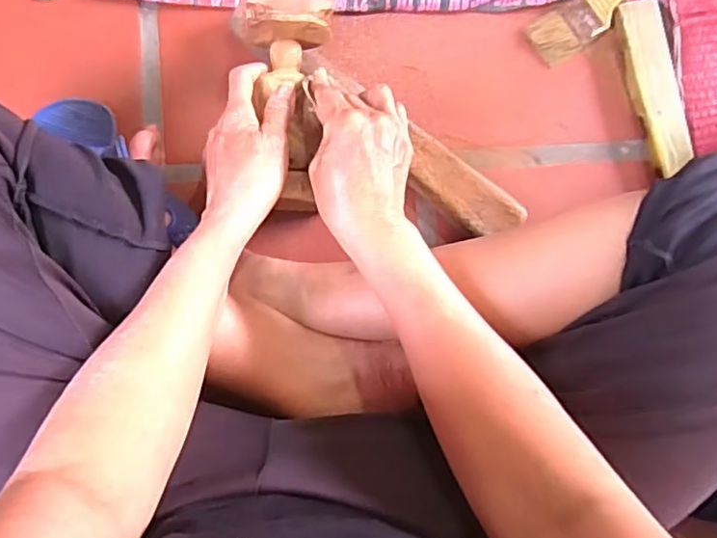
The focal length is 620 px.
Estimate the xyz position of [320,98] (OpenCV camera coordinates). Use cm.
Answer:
(-3.2, -13.5, 48.5)

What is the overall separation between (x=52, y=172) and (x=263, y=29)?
0.221m

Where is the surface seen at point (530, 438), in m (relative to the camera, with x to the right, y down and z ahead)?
(0.098, 0.099, 0.383)

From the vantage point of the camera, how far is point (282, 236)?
1.962ft

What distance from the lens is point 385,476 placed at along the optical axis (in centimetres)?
44.4

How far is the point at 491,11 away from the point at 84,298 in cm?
47.9

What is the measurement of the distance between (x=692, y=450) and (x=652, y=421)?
0.033 meters

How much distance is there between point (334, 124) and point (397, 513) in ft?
0.908

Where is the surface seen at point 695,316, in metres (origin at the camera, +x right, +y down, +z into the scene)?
(0.205, 0.029, 0.417)

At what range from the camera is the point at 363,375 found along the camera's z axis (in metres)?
0.516

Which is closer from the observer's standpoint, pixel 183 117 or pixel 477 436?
pixel 477 436

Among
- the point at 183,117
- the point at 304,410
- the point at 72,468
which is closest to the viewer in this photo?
the point at 72,468

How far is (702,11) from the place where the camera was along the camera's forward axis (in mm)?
656

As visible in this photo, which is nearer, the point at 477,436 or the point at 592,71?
the point at 477,436

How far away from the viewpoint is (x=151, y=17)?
579mm

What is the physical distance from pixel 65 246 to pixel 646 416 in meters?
0.394

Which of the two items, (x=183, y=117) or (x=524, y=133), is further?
(x=524, y=133)

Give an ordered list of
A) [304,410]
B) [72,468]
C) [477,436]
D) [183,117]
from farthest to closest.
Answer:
[183,117]
[304,410]
[477,436]
[72,468]

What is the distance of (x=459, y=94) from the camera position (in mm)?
627

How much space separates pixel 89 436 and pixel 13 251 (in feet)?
0.408

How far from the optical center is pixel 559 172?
64.1 centimetres

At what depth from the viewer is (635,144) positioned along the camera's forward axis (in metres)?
0.652

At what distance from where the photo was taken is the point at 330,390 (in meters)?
0.498
